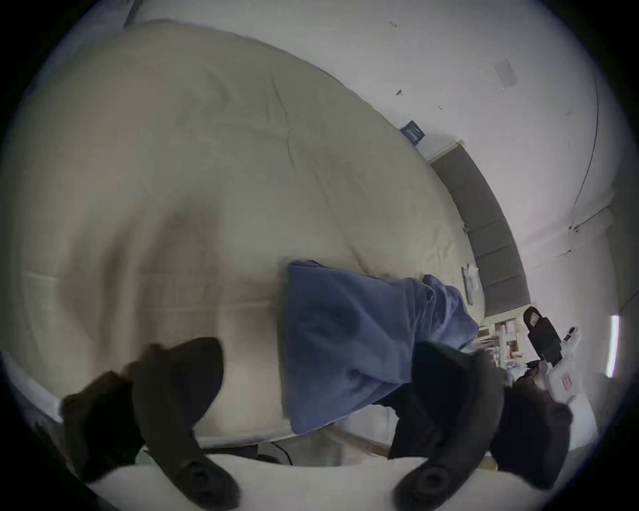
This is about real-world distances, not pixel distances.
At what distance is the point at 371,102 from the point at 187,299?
121.4cm

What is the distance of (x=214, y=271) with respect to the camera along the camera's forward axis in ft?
0.392

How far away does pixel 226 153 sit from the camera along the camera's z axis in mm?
153

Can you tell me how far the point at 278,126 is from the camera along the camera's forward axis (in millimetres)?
214

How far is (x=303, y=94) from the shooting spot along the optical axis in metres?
0.311

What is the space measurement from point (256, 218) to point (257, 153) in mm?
83

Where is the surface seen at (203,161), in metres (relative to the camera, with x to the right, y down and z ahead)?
(-0.105, -0.085, 0.136)

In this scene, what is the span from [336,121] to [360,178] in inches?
6.69

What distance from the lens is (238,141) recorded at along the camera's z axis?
167mm

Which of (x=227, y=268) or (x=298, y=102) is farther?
(x=298, y=102)

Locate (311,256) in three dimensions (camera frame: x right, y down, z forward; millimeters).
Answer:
(-8, 0, 177)

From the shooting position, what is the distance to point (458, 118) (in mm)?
814

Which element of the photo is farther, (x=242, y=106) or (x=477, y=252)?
(x=477, y=252)

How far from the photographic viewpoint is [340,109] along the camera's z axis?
406 mm

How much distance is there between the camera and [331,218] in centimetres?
21.4

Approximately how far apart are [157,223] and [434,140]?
153.9 cm

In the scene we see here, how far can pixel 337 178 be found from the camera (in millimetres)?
253

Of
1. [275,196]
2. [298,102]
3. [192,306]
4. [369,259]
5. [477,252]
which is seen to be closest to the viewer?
[192,306]

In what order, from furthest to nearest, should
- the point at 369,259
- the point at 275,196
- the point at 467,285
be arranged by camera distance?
the point at 467,285
the point at 369,259
the point at 275,196

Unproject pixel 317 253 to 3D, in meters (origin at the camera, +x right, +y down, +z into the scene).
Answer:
(-0.002, -0.003, 0.184)

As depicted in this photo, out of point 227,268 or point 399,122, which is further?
point 399,122

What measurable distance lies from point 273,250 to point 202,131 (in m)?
0.148

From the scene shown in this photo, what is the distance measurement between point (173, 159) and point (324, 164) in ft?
0.618
